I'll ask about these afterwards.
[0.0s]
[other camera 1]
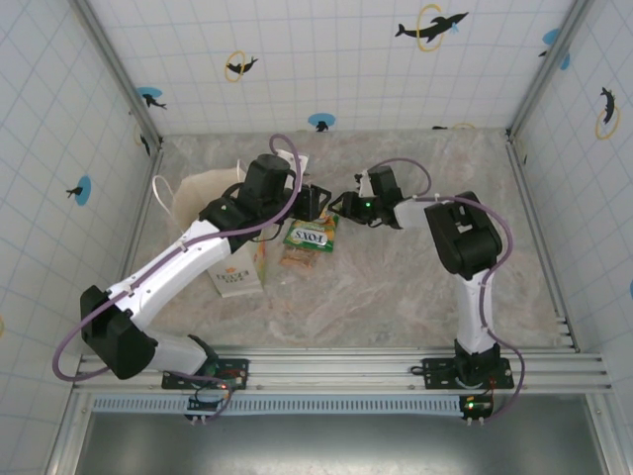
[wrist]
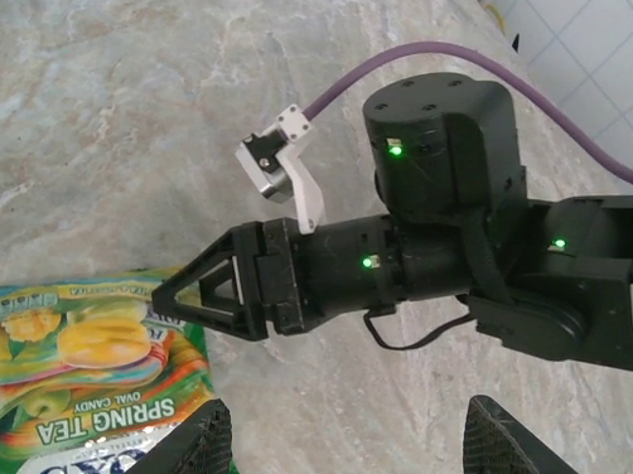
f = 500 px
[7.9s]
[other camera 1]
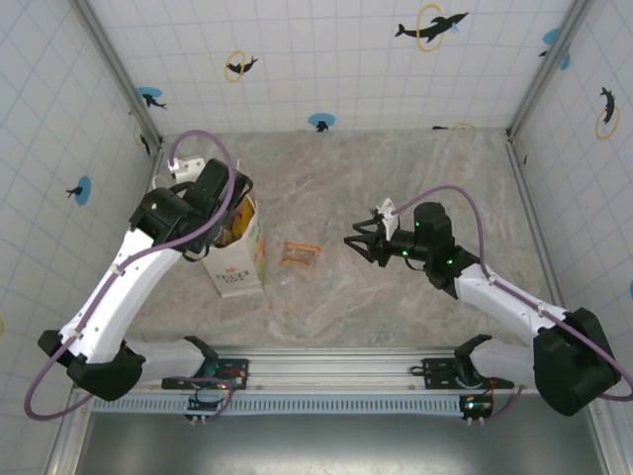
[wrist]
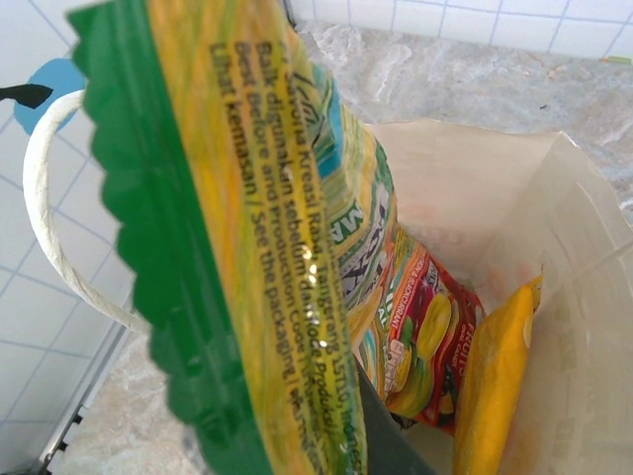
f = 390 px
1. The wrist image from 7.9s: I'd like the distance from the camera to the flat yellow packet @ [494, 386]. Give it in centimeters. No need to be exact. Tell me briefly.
Estimated at 21 centimetres.
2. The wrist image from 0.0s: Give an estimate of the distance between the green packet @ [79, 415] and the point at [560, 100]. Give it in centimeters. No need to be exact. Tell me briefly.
roughly 70 centimetres
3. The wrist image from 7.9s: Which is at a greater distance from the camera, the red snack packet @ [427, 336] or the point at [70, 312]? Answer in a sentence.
The point at [70, 312] sits farther back.
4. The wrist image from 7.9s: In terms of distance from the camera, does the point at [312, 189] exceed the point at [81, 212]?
no
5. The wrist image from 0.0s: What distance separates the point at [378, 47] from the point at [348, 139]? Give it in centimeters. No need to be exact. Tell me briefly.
roughly 16 centimetres
